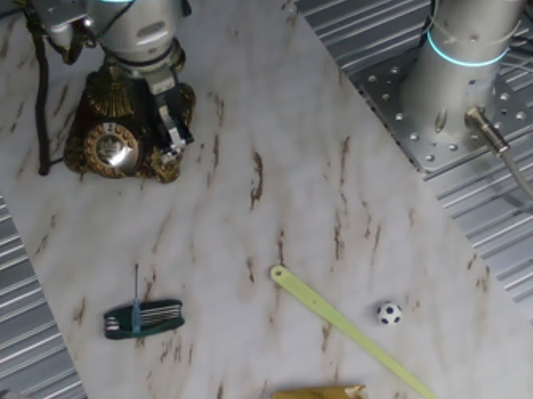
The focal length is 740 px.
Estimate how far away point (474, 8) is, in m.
0.995
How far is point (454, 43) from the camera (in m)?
1.062
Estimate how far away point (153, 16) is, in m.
0.705
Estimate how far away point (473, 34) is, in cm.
103.2
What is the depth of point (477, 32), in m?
1.028
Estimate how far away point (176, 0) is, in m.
0.723
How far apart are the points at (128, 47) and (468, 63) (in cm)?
55.8
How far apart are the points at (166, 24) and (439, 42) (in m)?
0.502
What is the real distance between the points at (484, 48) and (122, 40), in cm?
56.3
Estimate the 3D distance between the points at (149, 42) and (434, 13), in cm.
50.8
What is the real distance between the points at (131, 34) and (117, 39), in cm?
1.7
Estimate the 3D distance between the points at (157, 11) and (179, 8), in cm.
4.2
